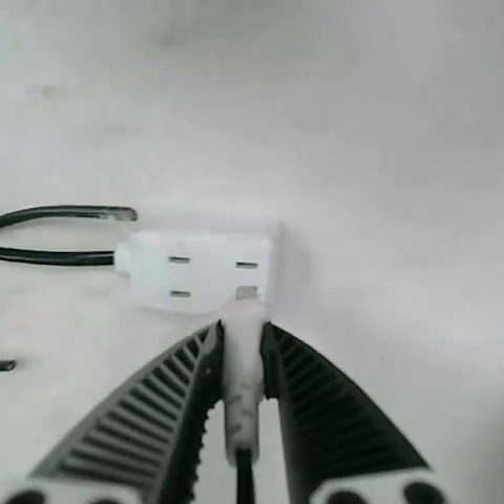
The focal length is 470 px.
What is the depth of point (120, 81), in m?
0.158
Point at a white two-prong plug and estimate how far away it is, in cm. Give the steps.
Pixel: (240, 361)
Opposite edges: (223, 375), (263, 375)
Size in the image = 263 − 223 = 40 px
Actual size ≈ 1.0 cm
Distance from the camera = focal length × actual size / size in the image = 470 × 1.0 / 40 = 11.8 cm
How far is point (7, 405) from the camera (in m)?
0.216
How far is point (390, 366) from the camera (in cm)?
19.0
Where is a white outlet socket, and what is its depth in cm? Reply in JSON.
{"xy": [201, 270], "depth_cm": 16.3}
